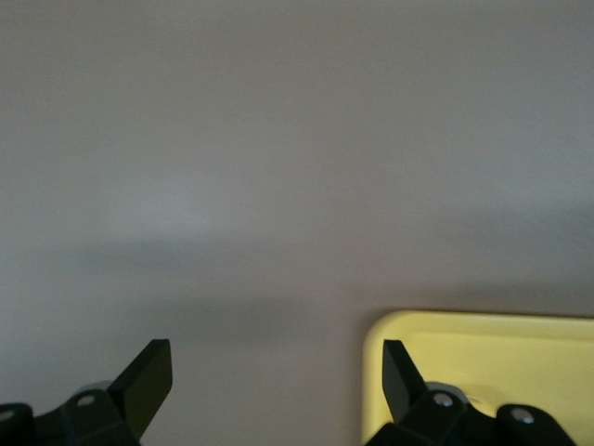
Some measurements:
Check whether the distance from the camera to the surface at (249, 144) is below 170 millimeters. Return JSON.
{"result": false}
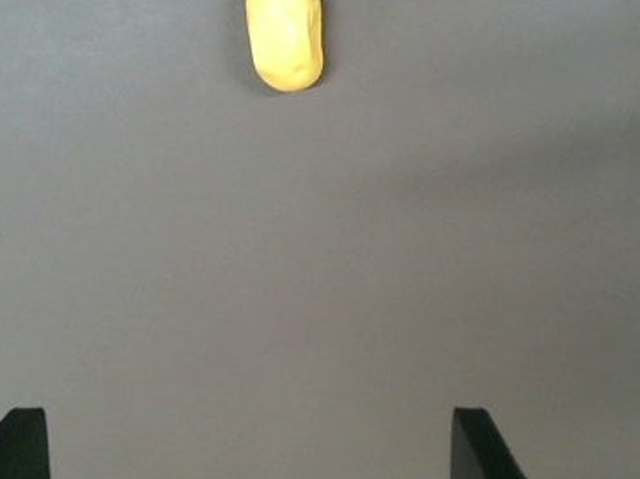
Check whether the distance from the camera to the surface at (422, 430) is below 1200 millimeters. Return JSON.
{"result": true}
